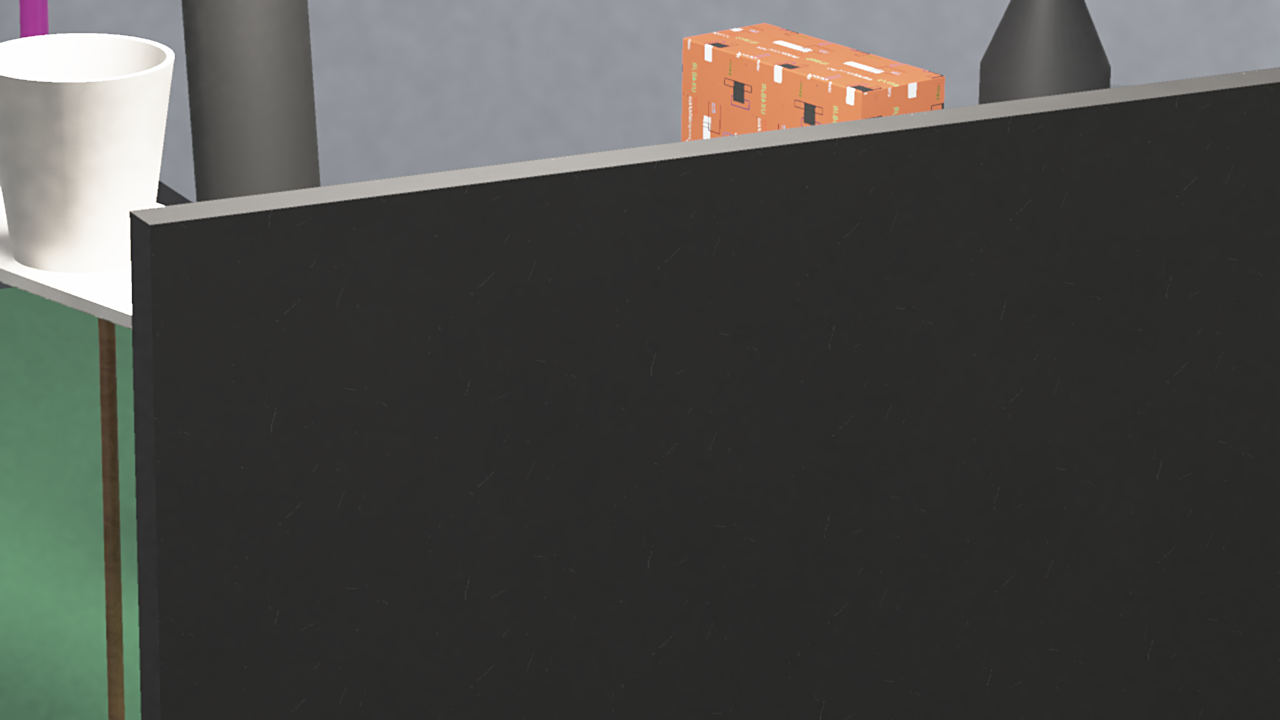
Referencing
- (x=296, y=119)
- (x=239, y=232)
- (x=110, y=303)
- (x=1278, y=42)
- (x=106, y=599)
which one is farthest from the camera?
(x=1278, y=42)

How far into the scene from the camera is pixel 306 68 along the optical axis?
7.360ft

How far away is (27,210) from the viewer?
197.2 cm

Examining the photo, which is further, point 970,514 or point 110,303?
point 110,303

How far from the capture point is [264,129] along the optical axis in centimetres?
222.9

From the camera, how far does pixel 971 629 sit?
183.2 centimetres

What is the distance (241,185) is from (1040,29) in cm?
57.5

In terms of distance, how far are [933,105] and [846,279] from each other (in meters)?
0.765

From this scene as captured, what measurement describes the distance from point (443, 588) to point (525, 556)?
0.115 ft

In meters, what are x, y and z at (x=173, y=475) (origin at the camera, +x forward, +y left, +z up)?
(1.644, 0.169, -0.042)

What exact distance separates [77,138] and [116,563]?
8.72 inches

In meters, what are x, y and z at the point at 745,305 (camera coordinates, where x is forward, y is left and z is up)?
(1.738, -0.040, 0.021)

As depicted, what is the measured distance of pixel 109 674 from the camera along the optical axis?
208.6 cm

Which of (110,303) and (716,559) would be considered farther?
(110,303)

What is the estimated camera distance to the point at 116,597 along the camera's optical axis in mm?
2074

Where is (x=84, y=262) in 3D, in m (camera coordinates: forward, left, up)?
(1.976, 0.241, 0.042)

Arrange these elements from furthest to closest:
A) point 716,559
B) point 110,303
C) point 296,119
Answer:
point 296,119 > point 110,303 > point 716,559

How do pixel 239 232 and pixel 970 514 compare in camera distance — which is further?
pixel 970 514

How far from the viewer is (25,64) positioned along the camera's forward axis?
2.009 metres

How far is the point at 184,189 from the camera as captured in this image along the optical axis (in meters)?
5.811

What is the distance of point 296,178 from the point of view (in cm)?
224.1

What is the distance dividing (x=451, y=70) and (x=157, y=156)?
3.676 metres

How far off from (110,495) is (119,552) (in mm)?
28
